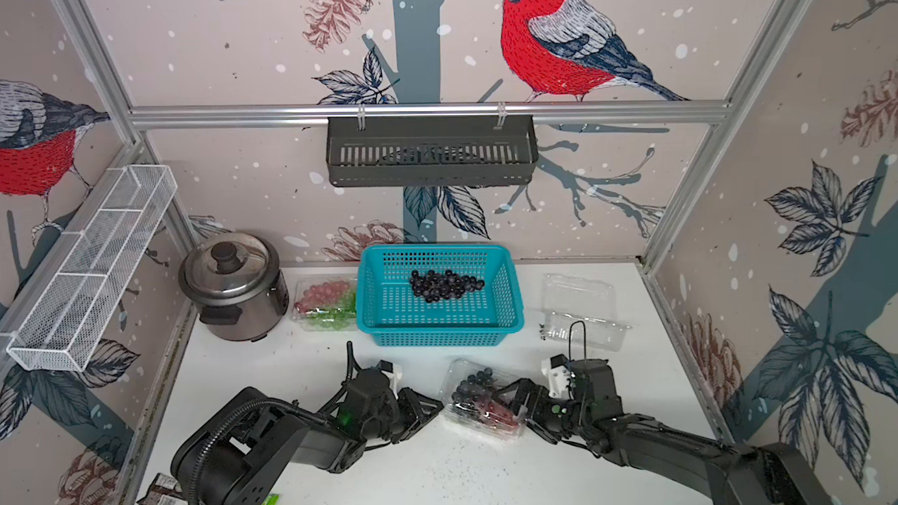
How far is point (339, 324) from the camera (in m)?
1.083
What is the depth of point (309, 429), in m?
0.530
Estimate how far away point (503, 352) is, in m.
1.057
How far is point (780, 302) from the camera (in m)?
0.806
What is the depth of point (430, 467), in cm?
89.4
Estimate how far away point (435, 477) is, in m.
0.881
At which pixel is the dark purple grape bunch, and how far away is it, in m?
(432, 285), 1.146 m
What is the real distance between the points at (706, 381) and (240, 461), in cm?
101.8
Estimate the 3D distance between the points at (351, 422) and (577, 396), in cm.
36.6
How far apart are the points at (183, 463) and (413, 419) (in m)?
0.408
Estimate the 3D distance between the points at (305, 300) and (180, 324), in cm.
35.2
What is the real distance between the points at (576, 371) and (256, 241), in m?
0.703
